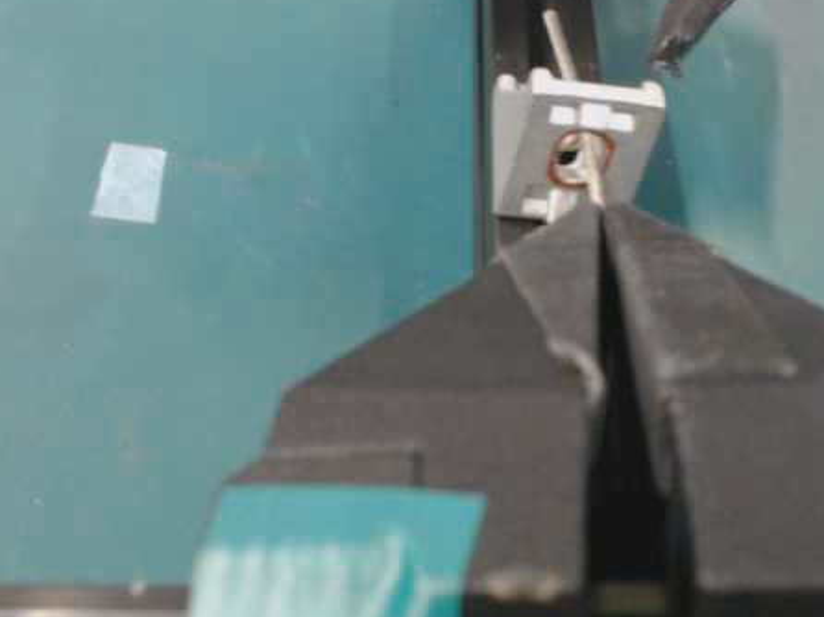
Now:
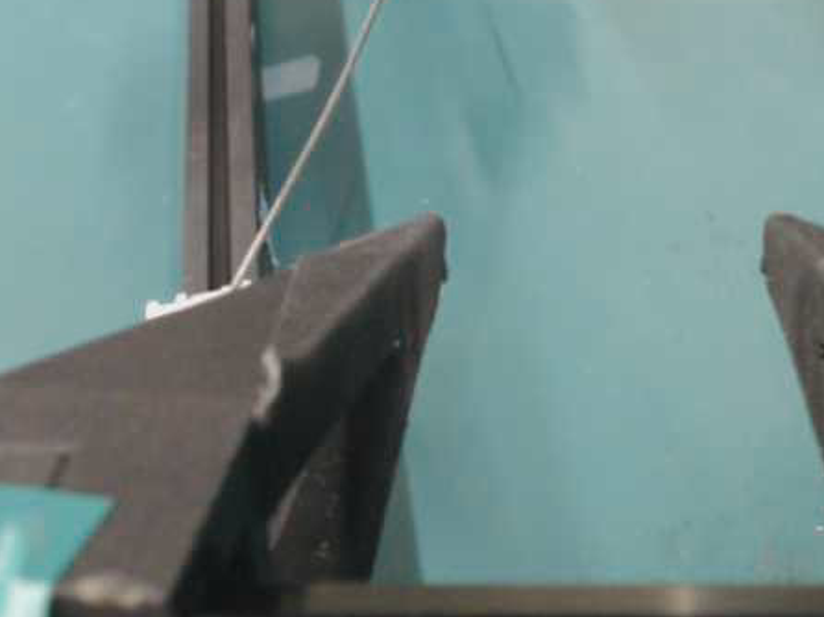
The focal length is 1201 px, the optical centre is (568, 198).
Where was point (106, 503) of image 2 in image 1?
on the gripper
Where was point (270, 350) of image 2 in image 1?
on the gripper
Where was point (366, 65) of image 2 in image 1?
out of view
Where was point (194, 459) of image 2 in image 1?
on the gripper
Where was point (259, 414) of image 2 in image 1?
on the gripper
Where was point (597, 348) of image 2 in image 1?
out of view
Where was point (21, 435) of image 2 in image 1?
on the gripper
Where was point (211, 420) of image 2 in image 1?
on the gripper
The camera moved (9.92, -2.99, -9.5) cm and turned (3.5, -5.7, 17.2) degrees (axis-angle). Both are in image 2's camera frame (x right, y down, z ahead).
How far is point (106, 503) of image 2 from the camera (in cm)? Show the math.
In image 1: it moves with the camera, so can't triangulate
Depth by eye ~ 7.0 cm
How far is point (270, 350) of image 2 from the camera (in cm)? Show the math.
In image 1: it moves with the camera, so can't triangulate
Depth by eye ~ 9.2 cm
